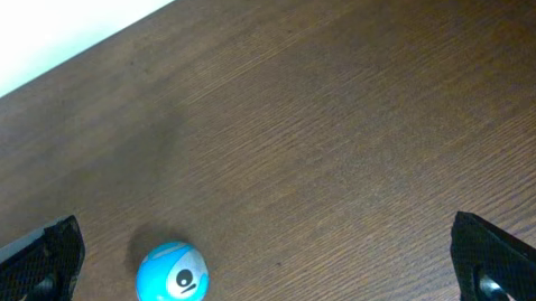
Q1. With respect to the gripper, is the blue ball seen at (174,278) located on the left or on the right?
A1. left

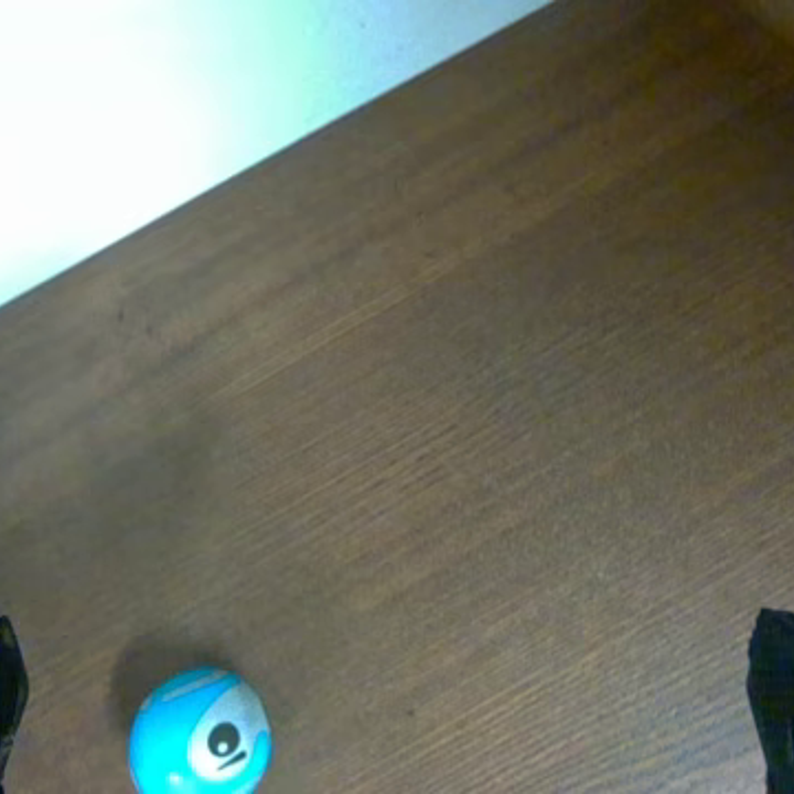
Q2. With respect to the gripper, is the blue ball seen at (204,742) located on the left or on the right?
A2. left

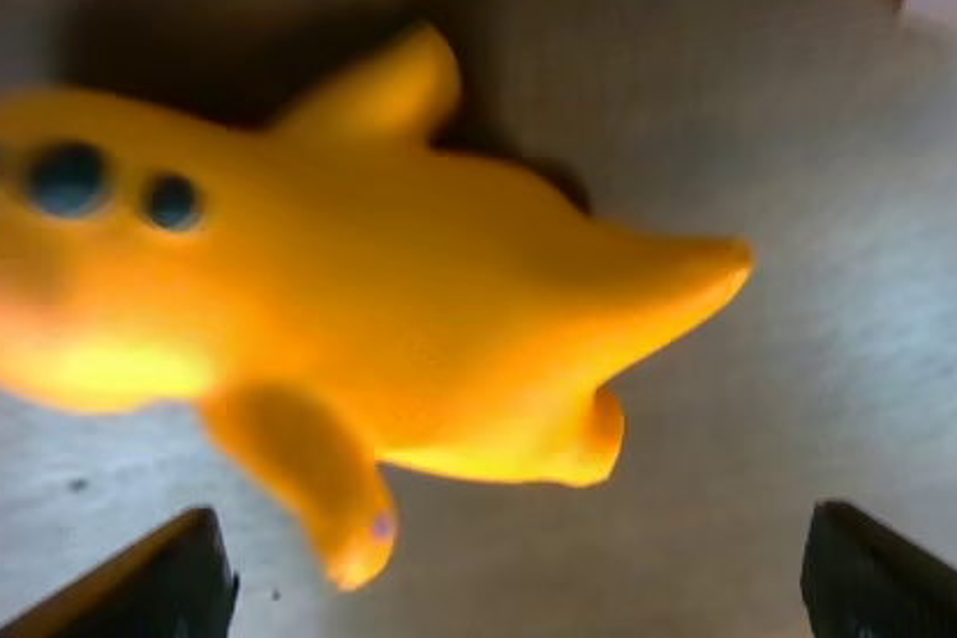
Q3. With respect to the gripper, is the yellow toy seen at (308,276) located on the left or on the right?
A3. left

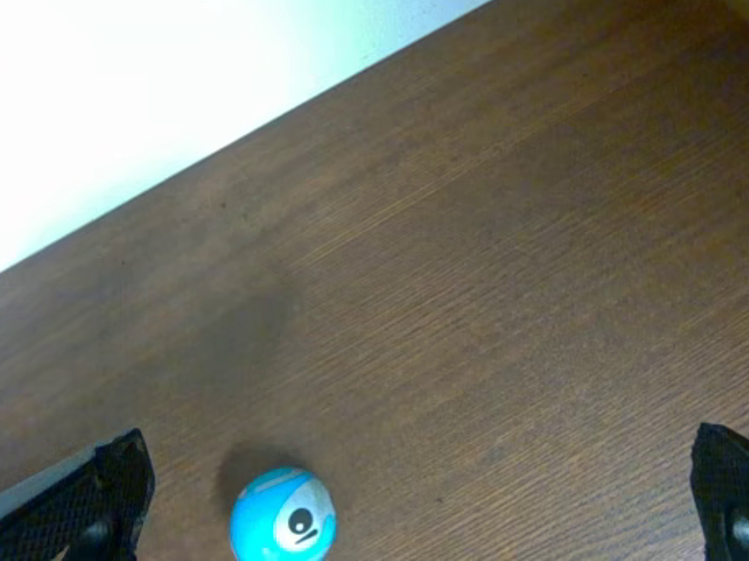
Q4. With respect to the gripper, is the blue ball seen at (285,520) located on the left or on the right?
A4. left

